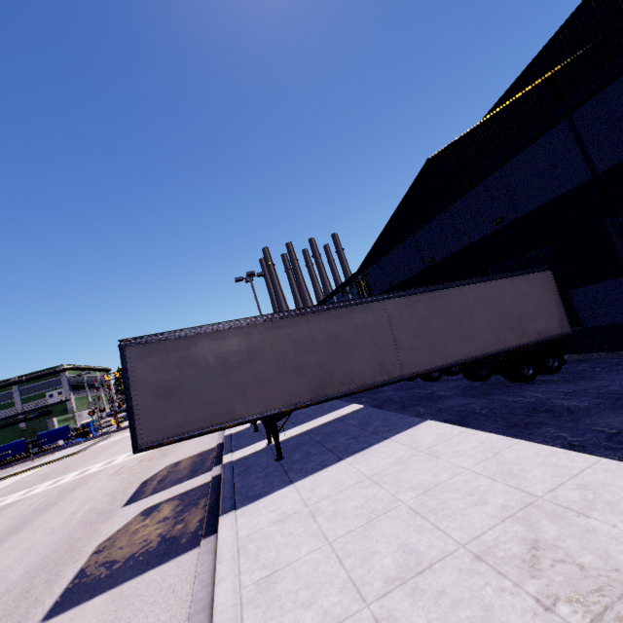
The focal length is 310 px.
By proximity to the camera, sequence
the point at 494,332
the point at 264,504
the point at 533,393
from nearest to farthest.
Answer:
the point at 264,504 → the point at 533,393 → the point at 494,332

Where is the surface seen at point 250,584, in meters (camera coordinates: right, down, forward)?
(-0.78, 3.52, 4.01)

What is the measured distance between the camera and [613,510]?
3.36 metres

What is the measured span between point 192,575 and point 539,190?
15720mm

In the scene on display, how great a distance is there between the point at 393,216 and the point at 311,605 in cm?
2069

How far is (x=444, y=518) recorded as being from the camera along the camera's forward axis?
4090 millimetres

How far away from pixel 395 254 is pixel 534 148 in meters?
10.5

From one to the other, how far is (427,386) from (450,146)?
11.8 metres

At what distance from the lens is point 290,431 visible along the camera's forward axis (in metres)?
11.4

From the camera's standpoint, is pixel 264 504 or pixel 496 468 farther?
pixel 264 504

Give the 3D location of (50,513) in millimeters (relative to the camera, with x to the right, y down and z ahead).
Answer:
(-9938, 7680, 11844)

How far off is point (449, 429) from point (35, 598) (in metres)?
8.86

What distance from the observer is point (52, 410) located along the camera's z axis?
60.8 metres

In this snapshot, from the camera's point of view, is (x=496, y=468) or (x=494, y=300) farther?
(x=494, y=300)

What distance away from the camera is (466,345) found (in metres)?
10.7

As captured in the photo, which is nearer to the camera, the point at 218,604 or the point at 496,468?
the point at 218,604

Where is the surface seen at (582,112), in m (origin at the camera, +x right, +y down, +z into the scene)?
(8.94, -6.57, 10.27)

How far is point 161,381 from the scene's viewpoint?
26.5 feet

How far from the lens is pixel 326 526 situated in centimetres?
477

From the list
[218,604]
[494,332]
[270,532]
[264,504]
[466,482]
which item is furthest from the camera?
[494,332]

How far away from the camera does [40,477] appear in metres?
23.0

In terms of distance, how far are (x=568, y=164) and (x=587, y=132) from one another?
1000 mm

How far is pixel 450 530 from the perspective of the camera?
3.85 metres
